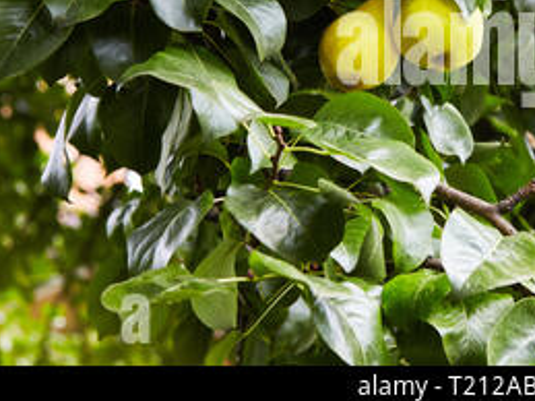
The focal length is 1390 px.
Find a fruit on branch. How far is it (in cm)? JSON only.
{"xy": [360, 46], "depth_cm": 96.4}
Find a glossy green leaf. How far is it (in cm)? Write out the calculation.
Location: (201, 87)
Edges: (151, 56), (248, 118)
Span in pixels = √((248 - 151)² + (118 - 56)²) = 115 px
True span ≈ 6.7 cm
Distance from the camera = focal length · true span / span in pixels = 1390 · 6.7 / 115 = 81.0 cm
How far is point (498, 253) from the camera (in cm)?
82.3
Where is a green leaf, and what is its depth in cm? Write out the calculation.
Location: (368, 151)
Edges: (265, 118), (438, 178)
Span in pixels = √((438 - 265)² + (178 - 118)²) = 183 px
True span ≈ 10.7 cm
Distance from the camera = focal length · true span / span in pixels = 1390 · 10.7 / 183 = 81.3 cm
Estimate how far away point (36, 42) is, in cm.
87.0
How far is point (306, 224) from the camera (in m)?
0.81
